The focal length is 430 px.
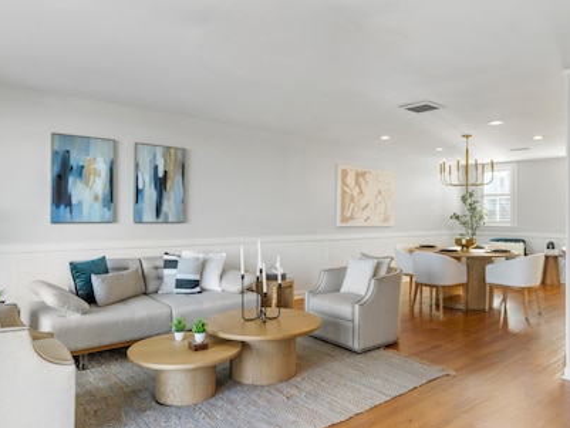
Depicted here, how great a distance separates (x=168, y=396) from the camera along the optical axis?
2.89 metres

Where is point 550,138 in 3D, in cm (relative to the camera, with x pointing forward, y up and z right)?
(610, 111, 393)

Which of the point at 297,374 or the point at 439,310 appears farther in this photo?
the point at 439,310

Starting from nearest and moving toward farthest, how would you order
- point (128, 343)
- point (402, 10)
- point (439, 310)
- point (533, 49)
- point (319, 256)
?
point (402, 10) < point (533, 49) < point (128, 343) < point (439, 310) < point (319, 256)

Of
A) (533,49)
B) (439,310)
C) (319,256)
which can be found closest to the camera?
(533,49)

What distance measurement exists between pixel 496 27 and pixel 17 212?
4.34m

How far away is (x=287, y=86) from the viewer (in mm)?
3994

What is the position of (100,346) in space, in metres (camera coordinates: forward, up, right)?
(3.60, -1.09, -1.51)

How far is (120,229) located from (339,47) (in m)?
3.11

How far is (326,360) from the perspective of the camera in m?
3.72

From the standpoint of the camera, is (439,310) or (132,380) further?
(439,310)

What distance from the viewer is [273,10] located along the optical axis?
2518mm

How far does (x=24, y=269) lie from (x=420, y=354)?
3.82m

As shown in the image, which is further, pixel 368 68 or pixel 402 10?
pixel 368 68

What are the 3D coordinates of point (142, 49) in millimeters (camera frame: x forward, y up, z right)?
(3173, 1207, -1034)

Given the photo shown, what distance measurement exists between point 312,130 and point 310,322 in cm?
323

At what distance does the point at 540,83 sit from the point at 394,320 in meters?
2.56

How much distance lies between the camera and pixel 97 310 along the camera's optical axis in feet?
12.4

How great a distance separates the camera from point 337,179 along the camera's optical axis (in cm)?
687

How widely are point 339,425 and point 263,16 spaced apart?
8.32 feet

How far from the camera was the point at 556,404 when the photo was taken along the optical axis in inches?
112

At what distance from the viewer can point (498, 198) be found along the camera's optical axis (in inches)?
355

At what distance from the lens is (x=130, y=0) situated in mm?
2455
